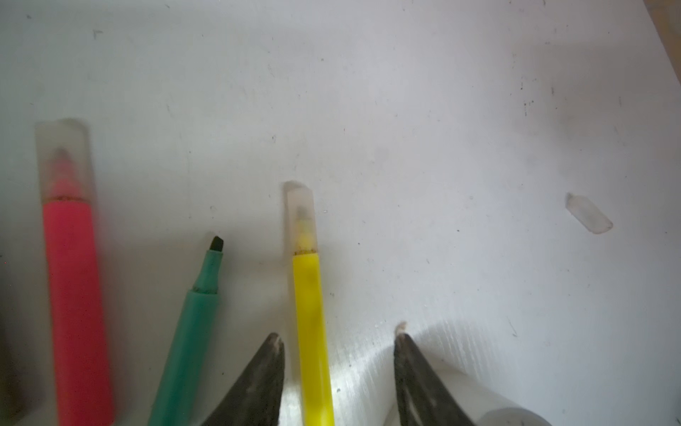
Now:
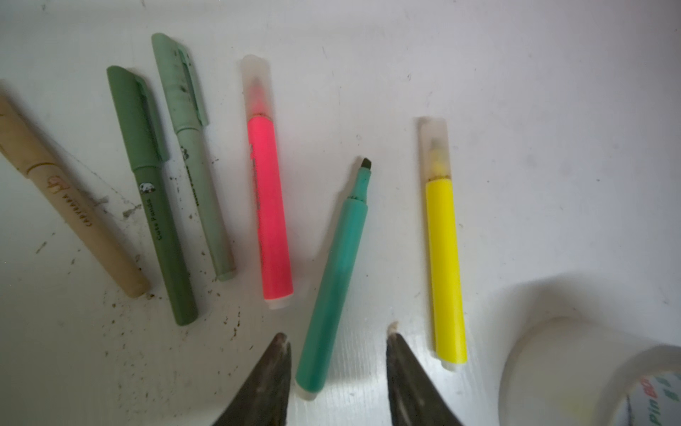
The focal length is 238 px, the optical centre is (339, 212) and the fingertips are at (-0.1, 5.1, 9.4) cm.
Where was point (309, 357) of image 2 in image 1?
out of view
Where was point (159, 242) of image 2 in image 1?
out of view
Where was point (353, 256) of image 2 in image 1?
[198, 361]
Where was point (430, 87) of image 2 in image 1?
[298, 148]
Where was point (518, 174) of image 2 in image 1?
[389, 232]
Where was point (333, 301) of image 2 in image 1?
[170, 413]
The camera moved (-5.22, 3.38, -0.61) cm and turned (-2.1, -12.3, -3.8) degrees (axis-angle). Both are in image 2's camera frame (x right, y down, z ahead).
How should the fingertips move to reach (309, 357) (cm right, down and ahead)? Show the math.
In image 1: out of view, so can't triangulate
Estimated depth ≈ 12.0 cm
Right of the camera ≈ -1.5 cm
Down from the camera ≈ 6.8 cm
Offset = (right, down, depth) − fingertips = (-1.5, 6.8, 12.0) − (-0.1, 5.1, 9.4) = (-1.4, 1.7, 2.6) cm
Would the fingertips close on that exact spot? no
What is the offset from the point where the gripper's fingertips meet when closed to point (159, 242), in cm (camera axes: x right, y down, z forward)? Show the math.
In image 1: out of view, so can't triangulate
Estimated depth ≈ 12.3 cm
Right of the camera ≈ -9.3 cm
Down from the camera ≈ 1.4 cm
Offset = (right, down, depth) − fingertips = (-9.3, 1.4, 12.3) − (-0.1, 5.1, 9.4) = (-9.2, -3.7, 2.9) cm
Would the fingertips close on that exact spot? no
